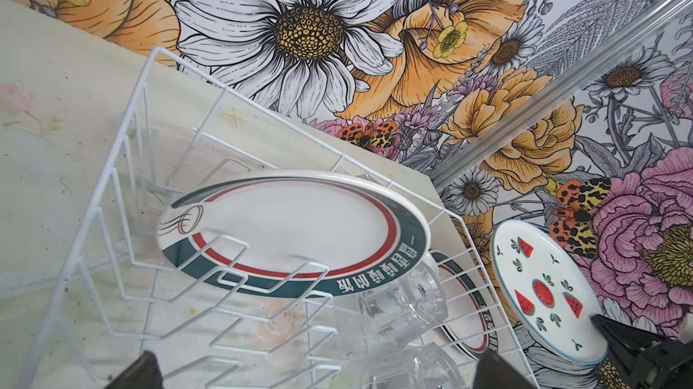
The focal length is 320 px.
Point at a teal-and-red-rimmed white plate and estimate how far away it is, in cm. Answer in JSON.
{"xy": [333, 219], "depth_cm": 22.6}
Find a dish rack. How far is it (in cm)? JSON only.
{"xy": [225, 372], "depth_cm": 26.6}
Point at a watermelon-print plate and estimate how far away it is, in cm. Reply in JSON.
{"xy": [546, 286], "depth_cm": 48.4}
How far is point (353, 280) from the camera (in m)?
0.295
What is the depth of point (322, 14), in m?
0.453
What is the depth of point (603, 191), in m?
0.647
